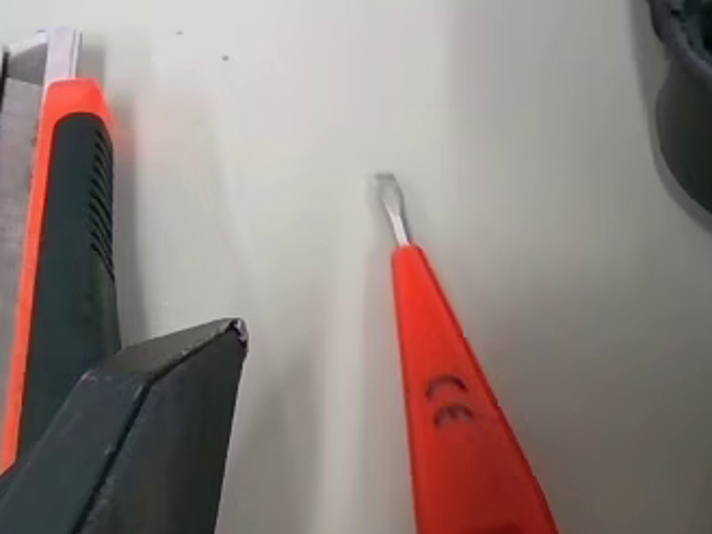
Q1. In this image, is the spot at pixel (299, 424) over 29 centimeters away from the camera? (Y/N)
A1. N

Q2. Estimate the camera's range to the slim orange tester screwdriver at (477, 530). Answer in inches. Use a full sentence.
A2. The depth of the slim orange tester screwdriver at (477, 530) is 4.1 inches.

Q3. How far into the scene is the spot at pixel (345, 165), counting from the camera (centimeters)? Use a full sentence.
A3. The spot at pixel (345, 165) sits 15.8 centimeters from the camera.

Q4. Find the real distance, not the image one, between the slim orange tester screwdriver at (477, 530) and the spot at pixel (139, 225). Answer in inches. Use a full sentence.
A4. A straight line from the slim orange tester screwdriver at (477, 530) to the spot at pixel (139, 225) would be 3.3 inches long.

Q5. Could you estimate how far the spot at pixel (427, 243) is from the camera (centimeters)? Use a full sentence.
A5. From the viewpoint of this photo, the spot at pixel (427, 243) is 14.4 centimeters away.

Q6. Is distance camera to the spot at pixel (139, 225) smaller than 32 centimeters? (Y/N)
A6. Y

